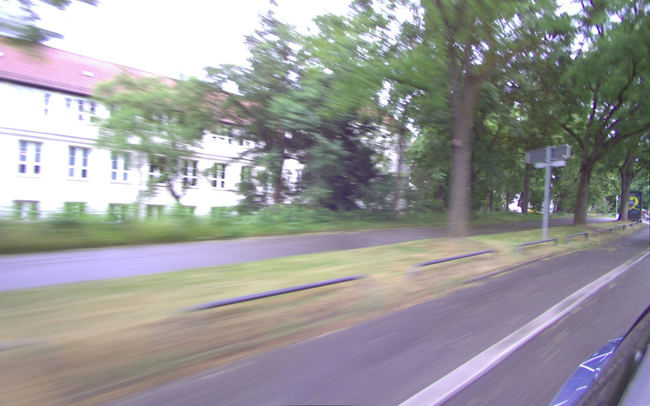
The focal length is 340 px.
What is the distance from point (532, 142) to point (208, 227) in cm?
2104

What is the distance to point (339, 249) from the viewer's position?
7582mm

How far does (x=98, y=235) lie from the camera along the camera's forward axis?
281 inches

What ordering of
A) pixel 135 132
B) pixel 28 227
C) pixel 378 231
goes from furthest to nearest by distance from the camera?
pixel 135 132
pixel 378 231
pixel 28 227

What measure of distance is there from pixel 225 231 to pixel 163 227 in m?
1.53

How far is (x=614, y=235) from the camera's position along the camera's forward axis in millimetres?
13574

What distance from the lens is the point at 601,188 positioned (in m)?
34.4

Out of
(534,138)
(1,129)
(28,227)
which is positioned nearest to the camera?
(28,227)

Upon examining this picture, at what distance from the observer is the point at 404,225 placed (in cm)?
1377

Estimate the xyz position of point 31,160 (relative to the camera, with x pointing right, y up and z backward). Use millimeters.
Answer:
(-20778, 2640, -24120)

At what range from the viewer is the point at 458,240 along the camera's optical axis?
8.04 metres

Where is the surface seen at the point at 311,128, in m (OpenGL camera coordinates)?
(-0.38, 2.83, -14.03)

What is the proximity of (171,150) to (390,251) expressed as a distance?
15964 mm

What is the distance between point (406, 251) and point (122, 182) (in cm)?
2710

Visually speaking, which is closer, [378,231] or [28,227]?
[28,227]

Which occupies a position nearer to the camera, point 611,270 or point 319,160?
point 611,270

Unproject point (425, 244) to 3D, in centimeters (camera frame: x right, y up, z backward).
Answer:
(248, -104, -794)

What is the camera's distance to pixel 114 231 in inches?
294

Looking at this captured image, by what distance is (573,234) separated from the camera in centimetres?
1295

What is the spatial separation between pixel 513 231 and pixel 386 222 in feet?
15.8

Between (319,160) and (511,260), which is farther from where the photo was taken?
(319,160)

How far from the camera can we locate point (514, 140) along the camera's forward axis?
25.9 meters

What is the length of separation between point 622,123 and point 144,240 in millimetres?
18496
